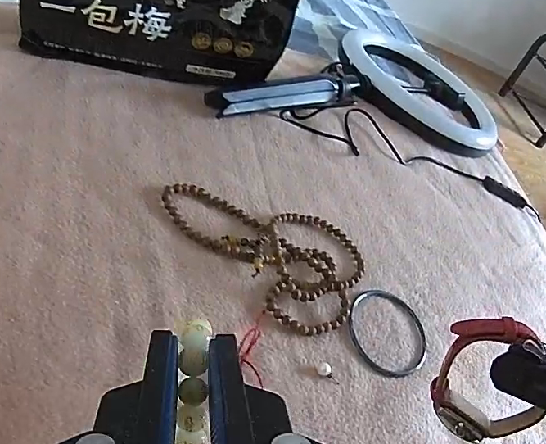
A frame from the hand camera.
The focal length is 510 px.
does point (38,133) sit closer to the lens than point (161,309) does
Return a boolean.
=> False
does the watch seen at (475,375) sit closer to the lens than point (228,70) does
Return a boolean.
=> True
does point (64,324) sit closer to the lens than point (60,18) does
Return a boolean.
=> True
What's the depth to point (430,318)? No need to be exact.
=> 39 centimetres
